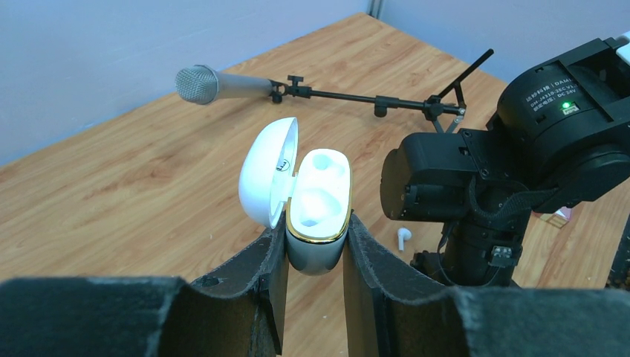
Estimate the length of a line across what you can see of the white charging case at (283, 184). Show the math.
True span ≈ 4.3 cm
Edges: (246, 156), (346, 232)
Apparent span = sqrt((346 - 246)^2 + (232 - 156)^2) = 126 px
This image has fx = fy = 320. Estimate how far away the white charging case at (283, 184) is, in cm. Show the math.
Distance from the camera = focal length * true span / apparent span = 320 * 4.3 / 126 = 10.9 cm
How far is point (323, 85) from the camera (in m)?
0.641
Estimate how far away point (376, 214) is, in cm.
45.7
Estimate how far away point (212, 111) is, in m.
0.562
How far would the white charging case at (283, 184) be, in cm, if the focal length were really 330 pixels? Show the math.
Distance from the camera = focal length * true span / apparent span = 330 * 4.3 / 126 = 11.3 cm
